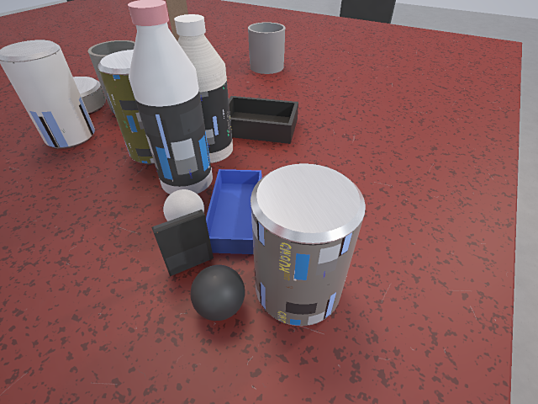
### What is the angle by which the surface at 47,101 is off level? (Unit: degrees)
90°

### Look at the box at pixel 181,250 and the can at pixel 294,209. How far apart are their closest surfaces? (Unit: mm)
47 millimetres

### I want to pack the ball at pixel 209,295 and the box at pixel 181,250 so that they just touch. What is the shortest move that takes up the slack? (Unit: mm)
27 millimetres

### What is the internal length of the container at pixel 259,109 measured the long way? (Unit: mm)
95 millimetres

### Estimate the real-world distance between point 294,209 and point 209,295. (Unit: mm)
94 millimetres

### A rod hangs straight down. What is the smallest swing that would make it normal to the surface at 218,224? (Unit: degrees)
0°

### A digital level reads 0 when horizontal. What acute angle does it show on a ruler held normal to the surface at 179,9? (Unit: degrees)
0°

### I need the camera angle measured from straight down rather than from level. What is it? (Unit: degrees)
47°

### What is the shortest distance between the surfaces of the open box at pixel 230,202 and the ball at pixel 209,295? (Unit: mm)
34 millimetres

